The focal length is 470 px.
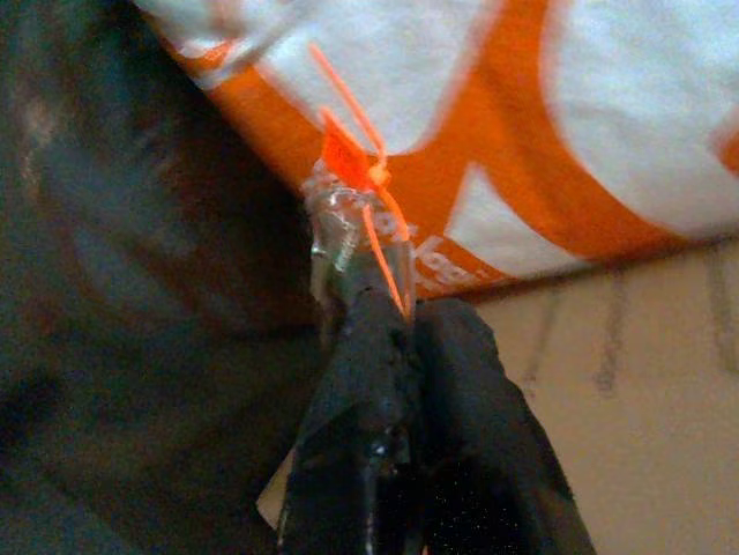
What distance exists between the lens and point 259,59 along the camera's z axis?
19.5 cm

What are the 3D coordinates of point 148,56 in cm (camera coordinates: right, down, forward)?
(-10.5, -10.3, 22.2)

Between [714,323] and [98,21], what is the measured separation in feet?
0.928

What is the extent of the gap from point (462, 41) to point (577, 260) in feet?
0.346

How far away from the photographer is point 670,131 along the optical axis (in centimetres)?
15.0

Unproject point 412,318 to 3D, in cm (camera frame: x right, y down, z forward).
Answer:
(0.8, 0.8, 8.7)

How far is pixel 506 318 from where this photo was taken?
226mm

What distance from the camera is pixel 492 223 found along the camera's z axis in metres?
0.199

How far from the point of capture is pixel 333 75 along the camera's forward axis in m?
0.185

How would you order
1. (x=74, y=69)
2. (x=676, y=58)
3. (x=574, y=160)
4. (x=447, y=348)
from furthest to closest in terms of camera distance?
1. (x=74, y=69)
2. (x=574, y=160)
3. (x=676, y=58)
4. (x=447, y=348)

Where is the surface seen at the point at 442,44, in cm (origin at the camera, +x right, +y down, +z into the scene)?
(2.6, -7.9, 16.2)

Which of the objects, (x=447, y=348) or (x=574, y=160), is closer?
(x=447, y=348)

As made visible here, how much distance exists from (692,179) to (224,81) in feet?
0.629

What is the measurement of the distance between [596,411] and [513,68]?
0.121m

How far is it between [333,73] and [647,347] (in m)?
0.159

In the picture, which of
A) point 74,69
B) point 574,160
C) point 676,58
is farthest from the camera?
point 74,69

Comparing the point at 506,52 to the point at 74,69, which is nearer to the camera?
the point at 506,52

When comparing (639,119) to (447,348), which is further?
(639,119)

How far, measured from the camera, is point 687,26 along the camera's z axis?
0.133 meters

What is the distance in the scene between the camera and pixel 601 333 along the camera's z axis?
189mm

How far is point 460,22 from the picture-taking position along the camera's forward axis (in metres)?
0.156

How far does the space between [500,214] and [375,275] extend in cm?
11.1

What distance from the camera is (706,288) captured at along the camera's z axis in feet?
0.598
